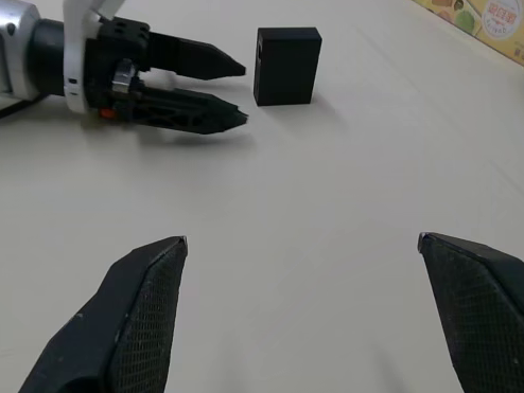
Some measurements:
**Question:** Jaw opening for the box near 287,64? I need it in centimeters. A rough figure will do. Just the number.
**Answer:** 5

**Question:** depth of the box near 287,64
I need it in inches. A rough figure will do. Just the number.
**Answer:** 12

